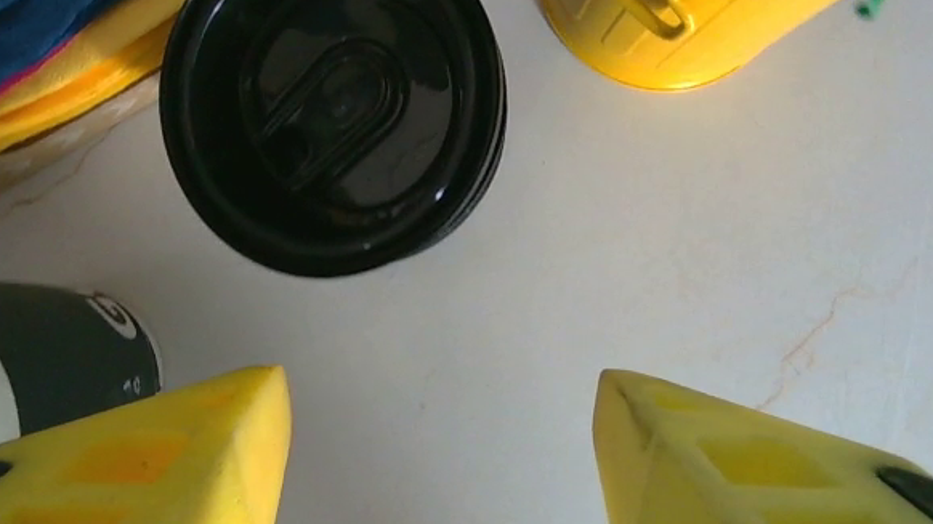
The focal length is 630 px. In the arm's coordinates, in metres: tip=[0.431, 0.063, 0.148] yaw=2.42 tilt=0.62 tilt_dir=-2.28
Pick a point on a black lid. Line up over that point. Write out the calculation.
Black lid: pixel (332, 87)
Going straight down, the gripper lands at: (444, 324)
Error right in the picture ~ -0.030 m
Error up in the picture ~ 0.068 m
Picture right, in the arm's axes = (cos(yaw), sin(yaw)) = (cos(2.42), sin(2.42)) = (-0.751, 0.661)
Picture up, in the arm's axes = (-sin(yaw), cos(yaw)) = (-0.661, -0.751)
Move = error right * picture right + error up * picture up = -0.030 * (-0.751, 0.661) + 0.068 * (-0.661, -0.751) = (-0.022, -0.071) m
New position = tip + move = (0.431, 0.063) + (-0.022, -0.071) = (0.409, -0.008) m
Length of the move = sqrt((-0.022)**2 + (-0.071)**2) = 0.074 m
Lined up before the move (within 0.02 m)? 0.074 >= 0.02, so no
